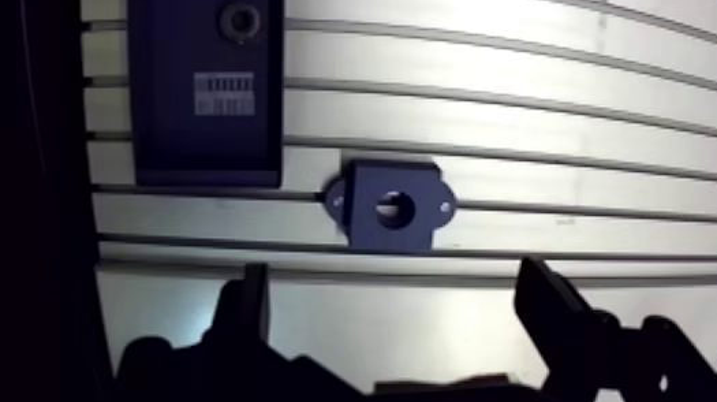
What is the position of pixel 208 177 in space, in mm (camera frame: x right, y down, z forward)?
(-123, -20, 420)

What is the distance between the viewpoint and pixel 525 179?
1.572 feet

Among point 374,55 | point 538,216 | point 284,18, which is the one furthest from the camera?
point 538,216

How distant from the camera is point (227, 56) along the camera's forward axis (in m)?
0.409

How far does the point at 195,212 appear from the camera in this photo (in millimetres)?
461

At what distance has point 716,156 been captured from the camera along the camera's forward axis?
0.491 metres

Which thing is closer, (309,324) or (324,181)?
(324,181)

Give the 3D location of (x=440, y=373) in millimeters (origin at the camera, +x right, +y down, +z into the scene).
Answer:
(90, 184, 538)

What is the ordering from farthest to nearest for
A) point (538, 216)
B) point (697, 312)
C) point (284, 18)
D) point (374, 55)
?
1. point (697, 312)
2. point (538, 216)
3. point (374, 55)
4. point (284, 18)

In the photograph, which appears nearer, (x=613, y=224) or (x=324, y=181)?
(x=324, y=181)

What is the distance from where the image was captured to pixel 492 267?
50.8 centimetres

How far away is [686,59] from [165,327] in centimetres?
60.2

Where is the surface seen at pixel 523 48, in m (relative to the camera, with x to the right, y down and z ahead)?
(0.150, -0.136, 0.442)

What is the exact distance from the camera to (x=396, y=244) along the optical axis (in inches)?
18.17

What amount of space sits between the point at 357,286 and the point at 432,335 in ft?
0.326

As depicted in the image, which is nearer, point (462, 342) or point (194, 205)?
point (194, 205)

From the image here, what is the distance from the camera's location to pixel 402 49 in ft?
1.404

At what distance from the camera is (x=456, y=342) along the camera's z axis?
525mm

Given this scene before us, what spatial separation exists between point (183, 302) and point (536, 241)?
1.148 ft

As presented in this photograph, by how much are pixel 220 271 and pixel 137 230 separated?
0.291 feet

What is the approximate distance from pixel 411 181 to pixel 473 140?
0.071 meters

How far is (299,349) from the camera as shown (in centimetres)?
51.0

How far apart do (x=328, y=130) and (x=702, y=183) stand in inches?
16.64
